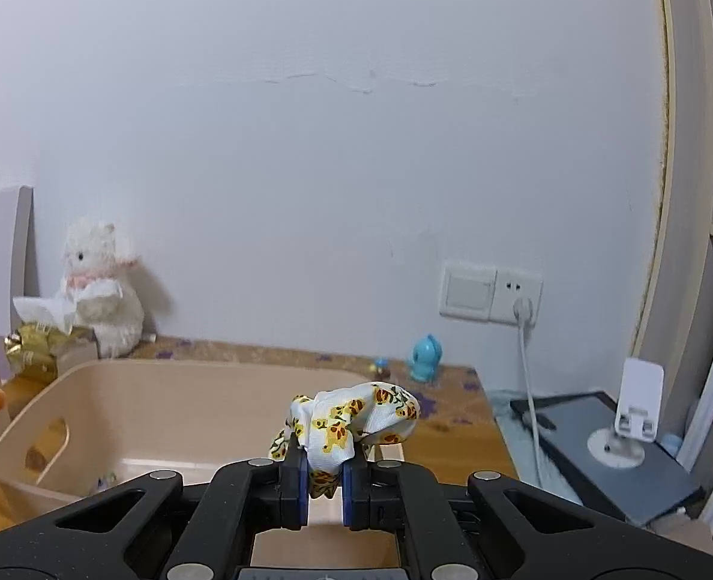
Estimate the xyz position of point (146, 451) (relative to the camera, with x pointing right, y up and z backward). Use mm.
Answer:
(-220, -165, -411)

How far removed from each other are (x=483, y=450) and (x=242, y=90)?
0.64 m

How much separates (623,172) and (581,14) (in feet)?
0.94

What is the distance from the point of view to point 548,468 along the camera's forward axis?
565mm

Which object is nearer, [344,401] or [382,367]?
[344,401]

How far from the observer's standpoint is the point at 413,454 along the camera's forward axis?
49.2 cm

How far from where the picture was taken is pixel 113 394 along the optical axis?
393 millimetres

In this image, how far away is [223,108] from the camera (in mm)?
667

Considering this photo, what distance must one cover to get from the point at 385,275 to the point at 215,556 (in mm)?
681

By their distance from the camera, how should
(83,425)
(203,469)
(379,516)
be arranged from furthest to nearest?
1. (203,469)
2. (83,425)
3. (379,516)

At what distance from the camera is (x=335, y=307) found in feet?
2.45

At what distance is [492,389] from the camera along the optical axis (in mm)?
769

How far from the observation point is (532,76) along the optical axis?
636 millimetres

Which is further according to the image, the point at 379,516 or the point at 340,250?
the point at 340,250

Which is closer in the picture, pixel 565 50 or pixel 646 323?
pixel 565 50

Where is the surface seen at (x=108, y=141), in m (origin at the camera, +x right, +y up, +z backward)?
(-0.431, 0.277, -0.680)

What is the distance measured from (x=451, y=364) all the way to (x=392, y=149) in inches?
14.74

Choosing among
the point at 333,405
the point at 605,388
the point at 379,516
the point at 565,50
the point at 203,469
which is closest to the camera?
the point at 379,516

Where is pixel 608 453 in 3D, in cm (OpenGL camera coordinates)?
(38.1, -23.0, -55.8)

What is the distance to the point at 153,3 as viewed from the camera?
0.61 m

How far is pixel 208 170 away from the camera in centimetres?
69.4

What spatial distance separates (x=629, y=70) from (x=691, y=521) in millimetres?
724

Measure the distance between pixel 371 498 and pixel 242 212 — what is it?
67.0cm
